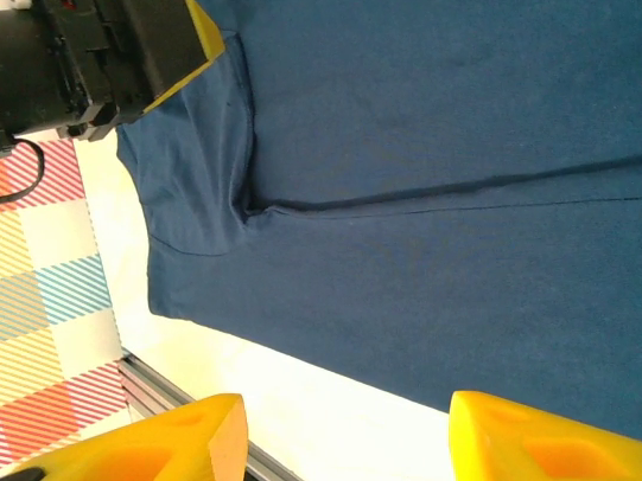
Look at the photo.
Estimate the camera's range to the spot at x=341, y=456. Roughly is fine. 13 inches
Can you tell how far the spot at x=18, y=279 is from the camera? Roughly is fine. 26 inches
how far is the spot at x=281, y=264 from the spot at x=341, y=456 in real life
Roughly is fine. 6 inches
